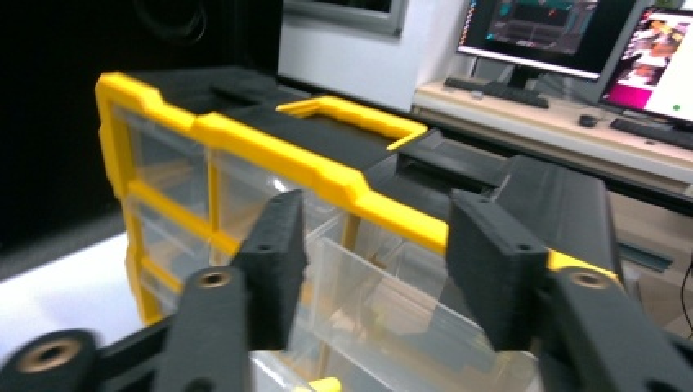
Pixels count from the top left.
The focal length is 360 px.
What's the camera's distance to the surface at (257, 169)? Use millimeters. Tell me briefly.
The camera is 228 millimeters from the surface at (257, 169).
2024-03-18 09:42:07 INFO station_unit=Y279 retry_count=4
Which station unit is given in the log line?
The station unit is Y279.
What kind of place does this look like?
An office or lab
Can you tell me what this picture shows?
A robot gripper's two dark fingers are in front of a black and yellow cabinet with clear plastic drawers, with a desk and computer monitors in the background.
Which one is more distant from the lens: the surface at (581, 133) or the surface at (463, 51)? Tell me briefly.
I'd go with the surface at (463, 51).
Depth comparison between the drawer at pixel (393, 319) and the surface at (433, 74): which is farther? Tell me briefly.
It would be the surface at (433, 74).
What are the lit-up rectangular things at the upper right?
Computer monitors
